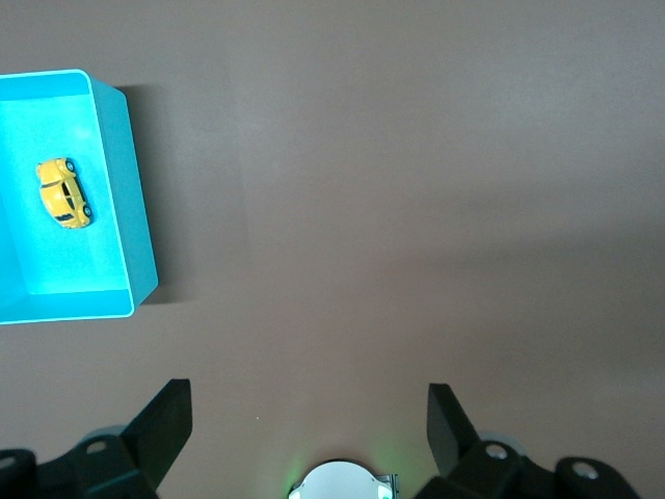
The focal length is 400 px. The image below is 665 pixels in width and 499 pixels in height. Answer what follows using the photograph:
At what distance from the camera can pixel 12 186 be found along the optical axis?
0.62m

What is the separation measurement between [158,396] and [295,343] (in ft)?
1.79

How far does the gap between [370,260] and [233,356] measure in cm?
28.1

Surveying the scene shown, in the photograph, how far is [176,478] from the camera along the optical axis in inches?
28.88

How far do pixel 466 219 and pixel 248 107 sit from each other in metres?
0.37

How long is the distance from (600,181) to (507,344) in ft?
0.96

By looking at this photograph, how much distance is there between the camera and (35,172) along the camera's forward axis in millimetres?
611

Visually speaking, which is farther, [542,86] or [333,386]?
[333,386]

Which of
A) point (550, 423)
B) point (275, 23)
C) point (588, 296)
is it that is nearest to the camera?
point (275, 23)

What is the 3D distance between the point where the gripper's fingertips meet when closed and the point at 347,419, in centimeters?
58.4

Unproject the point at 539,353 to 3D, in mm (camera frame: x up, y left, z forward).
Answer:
(-168, -342, 671)

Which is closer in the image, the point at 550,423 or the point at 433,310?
the point at 433,310

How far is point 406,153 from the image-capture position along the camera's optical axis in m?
0.60

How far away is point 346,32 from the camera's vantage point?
22.12 inches

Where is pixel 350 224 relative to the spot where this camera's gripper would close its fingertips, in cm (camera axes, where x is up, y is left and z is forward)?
(10.8, -3.3, 45.9)

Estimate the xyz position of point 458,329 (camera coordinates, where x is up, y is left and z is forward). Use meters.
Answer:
(-0.123, -0.202, 0.662)

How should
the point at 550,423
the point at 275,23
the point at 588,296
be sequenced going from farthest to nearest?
the point at 550,423
the point at 588,296
the point at 275,23

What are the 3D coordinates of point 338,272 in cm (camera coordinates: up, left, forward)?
(-3.0, -0.4, 64.1)

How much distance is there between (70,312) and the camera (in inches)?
22.76

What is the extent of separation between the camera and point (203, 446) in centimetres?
71.7

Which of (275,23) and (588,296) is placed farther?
(588,296)

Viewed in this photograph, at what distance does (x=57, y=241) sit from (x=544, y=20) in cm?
79.9

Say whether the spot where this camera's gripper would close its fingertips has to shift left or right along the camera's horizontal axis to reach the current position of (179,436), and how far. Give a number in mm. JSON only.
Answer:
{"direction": "left", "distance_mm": 44}

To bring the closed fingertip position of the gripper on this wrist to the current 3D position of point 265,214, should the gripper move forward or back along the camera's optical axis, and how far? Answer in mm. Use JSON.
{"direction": "forward", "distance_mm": 457}

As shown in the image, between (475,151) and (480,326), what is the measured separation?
28.2 centimetres

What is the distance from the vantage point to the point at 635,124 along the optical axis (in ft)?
1.92

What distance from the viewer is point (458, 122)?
1.929 feet
